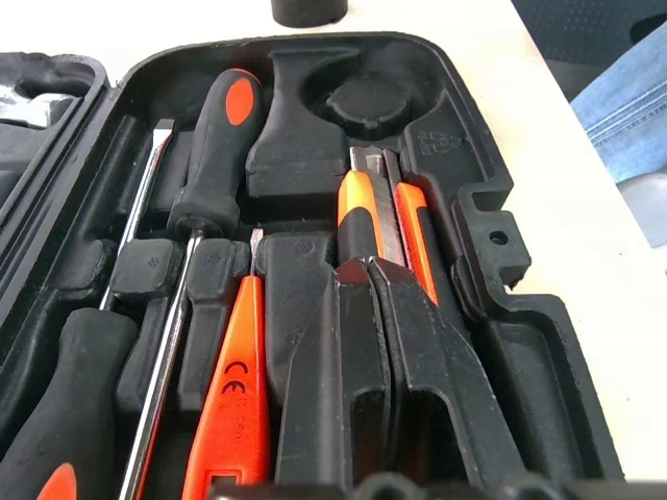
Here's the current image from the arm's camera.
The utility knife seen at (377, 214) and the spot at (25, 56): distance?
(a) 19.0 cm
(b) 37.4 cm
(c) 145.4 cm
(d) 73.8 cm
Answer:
(a) 19.0 cm
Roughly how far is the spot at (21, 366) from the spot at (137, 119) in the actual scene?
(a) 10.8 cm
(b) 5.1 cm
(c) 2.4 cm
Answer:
(a) 10.8 cm
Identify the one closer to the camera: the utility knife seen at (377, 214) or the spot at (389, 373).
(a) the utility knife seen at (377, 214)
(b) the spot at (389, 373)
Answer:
(b) the spot at (389, 373)
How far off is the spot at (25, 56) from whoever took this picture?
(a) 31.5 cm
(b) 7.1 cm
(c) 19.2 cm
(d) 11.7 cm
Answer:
(c) 19.2 cm
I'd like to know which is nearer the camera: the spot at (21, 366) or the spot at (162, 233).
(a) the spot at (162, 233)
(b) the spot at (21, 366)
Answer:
(b) the spot at (21, 366)
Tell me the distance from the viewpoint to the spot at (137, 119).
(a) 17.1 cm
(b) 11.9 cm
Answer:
(a) 17.1 cm
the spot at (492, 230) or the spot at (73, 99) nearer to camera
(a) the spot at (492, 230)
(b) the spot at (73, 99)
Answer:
(a) the spot at (492, 230)
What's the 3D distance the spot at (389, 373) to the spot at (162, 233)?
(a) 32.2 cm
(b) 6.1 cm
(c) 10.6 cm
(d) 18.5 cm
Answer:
(c) 10.6 cm
